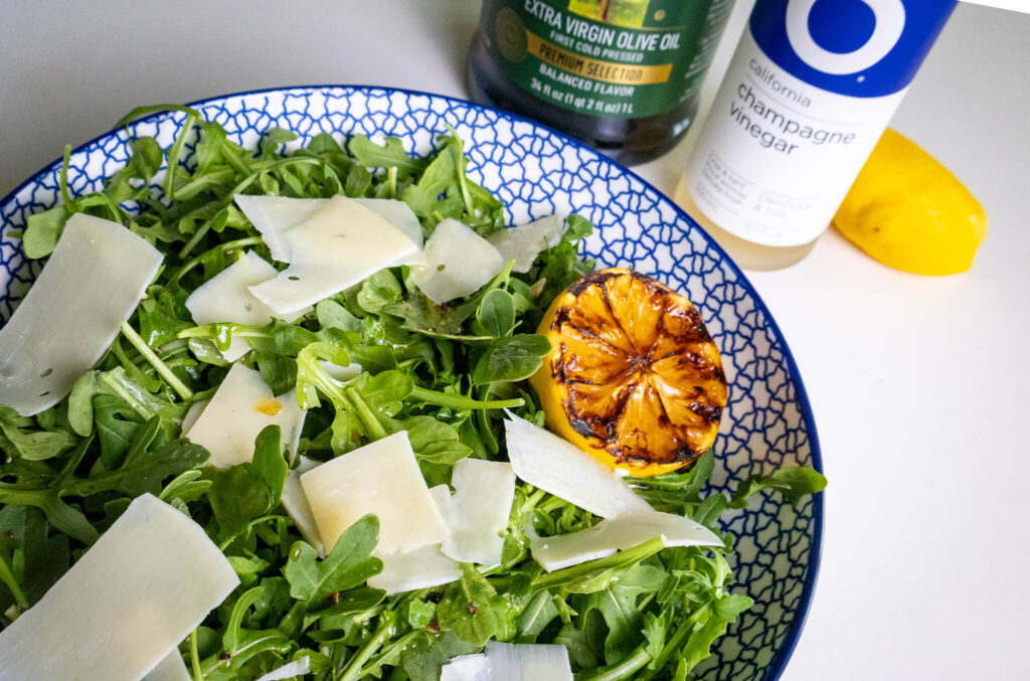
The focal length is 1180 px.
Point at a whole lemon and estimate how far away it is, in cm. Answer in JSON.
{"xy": [911, 211], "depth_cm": 46.8}
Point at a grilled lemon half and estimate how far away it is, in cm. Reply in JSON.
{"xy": [631, 373], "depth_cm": 36.7}
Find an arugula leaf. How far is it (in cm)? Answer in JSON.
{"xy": [782, 484], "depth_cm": 36.3}
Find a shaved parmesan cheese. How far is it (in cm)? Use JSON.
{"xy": [618, 538], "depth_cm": 33.4}
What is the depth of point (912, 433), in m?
0.451
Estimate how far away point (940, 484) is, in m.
0.441
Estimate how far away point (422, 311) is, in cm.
37.8
